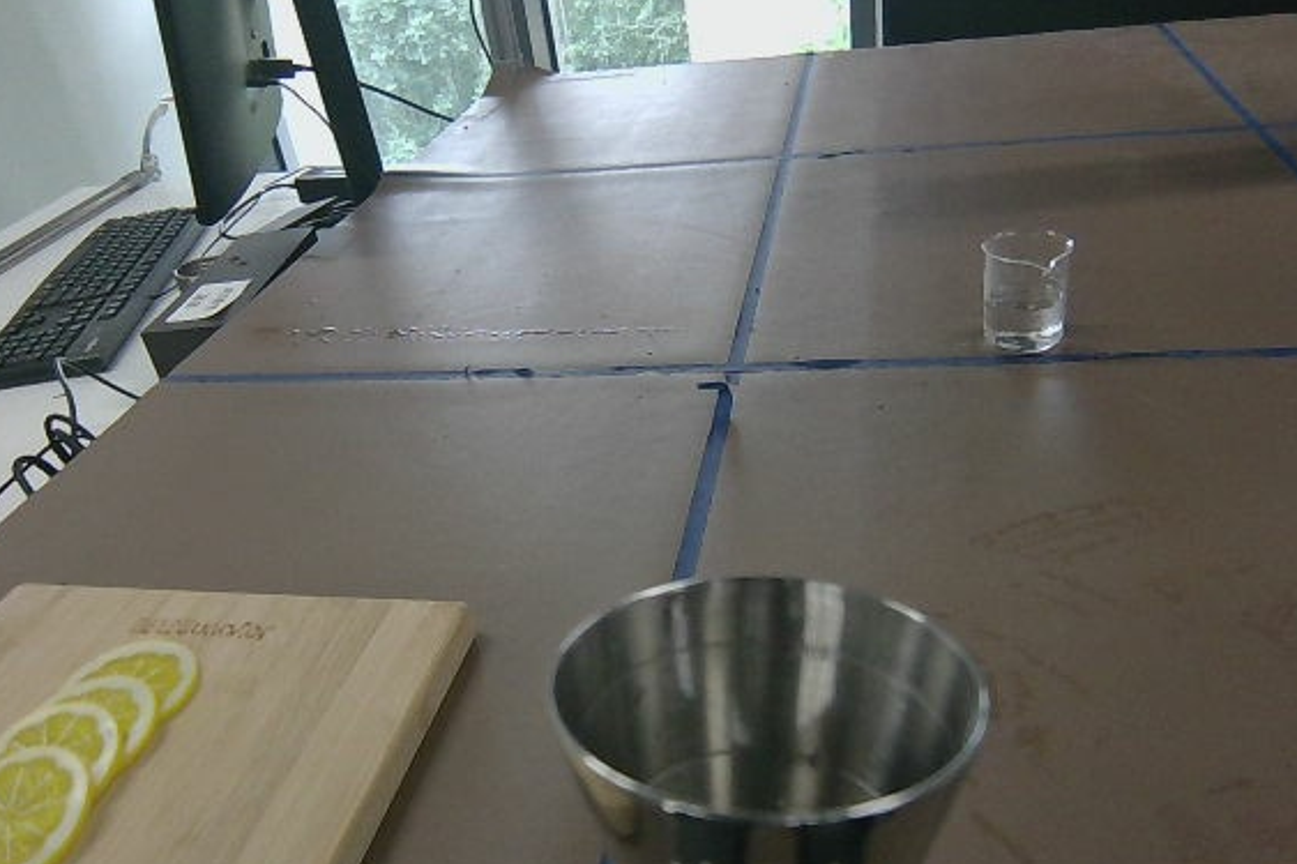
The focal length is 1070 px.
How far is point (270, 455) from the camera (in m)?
0.633
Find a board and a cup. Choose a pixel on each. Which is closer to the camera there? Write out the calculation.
Board: at (282, 754), depth ~ 40.2 cm
Cup: at (1026, 286), depth ~ 61.4 cm
Compare the depths: 40.2 < 61.4
Closer: board
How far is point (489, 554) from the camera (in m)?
0.525
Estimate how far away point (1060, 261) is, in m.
0.612
